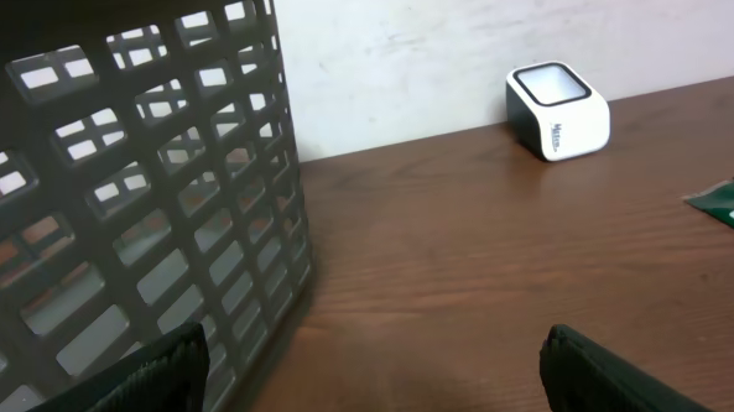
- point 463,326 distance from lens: 30.6 cm.
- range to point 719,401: 22.6 cm.
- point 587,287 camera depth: 31.4 cm.
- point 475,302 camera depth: 32.4 cm.
